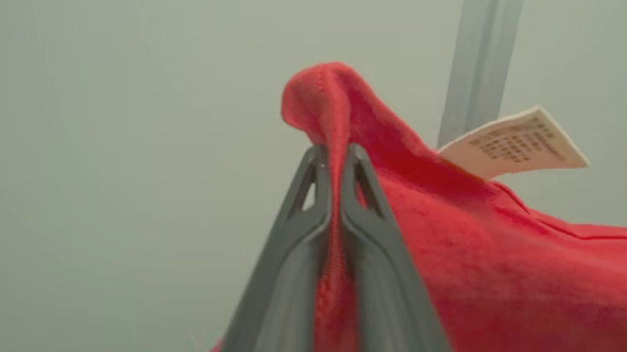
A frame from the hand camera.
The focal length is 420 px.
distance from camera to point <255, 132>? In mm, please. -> 466
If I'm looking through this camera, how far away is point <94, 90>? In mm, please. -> 439
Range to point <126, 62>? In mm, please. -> 434
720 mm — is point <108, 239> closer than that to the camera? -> Yes.
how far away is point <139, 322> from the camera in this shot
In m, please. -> 0.519
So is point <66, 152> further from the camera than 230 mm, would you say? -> Yes.
